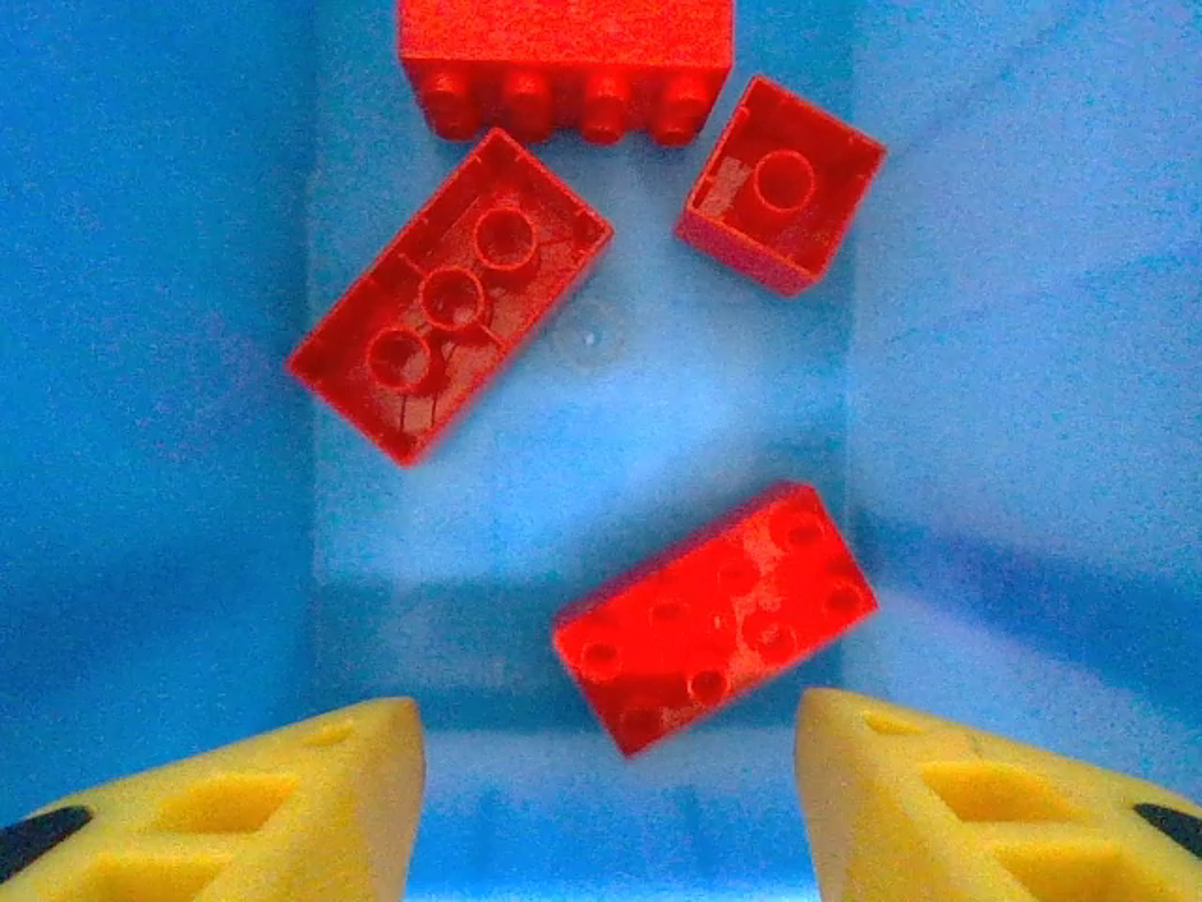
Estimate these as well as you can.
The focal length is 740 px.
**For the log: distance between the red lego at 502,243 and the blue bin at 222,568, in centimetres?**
About 8.5 centimetres apart.

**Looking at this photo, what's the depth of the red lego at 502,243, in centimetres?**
It's about 15.9 centimetres away.

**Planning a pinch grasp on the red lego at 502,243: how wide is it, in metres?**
About 0.033 metres, judging by the image.

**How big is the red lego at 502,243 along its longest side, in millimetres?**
It comes to about 65 millimetres.

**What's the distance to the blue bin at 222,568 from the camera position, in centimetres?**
12.7 centimetres or so.

